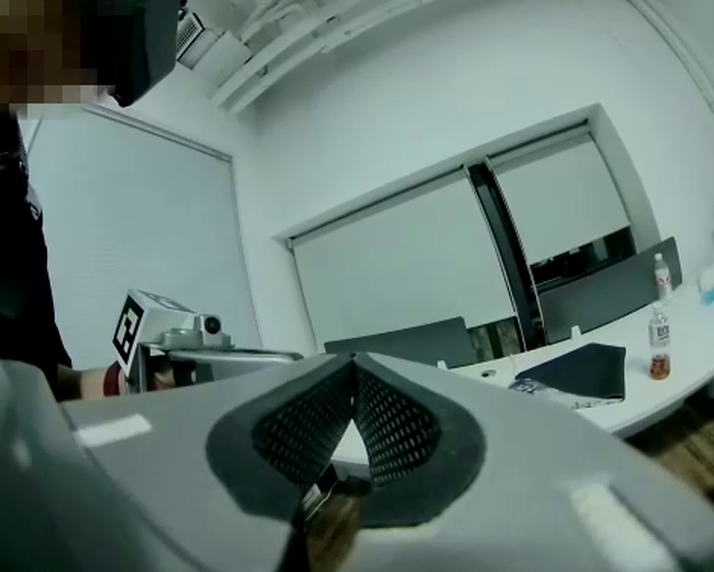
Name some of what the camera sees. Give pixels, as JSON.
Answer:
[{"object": "bottle", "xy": [660, 343]}]

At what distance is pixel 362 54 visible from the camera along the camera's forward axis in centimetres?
107.6

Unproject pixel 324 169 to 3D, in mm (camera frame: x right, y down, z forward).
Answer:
(-202, -700, 1266)

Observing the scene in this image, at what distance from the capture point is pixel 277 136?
4.642ft

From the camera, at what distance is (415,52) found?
0.93 m

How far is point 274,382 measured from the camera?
0.280ft

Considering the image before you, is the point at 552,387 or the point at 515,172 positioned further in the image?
the point at 515,172

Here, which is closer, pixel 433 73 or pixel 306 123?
pixel 433 73

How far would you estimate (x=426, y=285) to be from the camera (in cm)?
122.7

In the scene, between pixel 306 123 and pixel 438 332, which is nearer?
pixel 438 332

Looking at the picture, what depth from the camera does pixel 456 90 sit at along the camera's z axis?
0.88 metres

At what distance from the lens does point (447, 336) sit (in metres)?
1.04

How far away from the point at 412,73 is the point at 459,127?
0.48 metres

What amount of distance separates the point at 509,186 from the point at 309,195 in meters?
1.17

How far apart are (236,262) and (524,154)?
172.4 centimetres

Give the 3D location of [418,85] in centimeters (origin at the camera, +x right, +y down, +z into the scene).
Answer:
(35.3, -110.2, 96.4)

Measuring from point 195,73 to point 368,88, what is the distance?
126.1cm

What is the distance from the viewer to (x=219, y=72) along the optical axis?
1.03 m
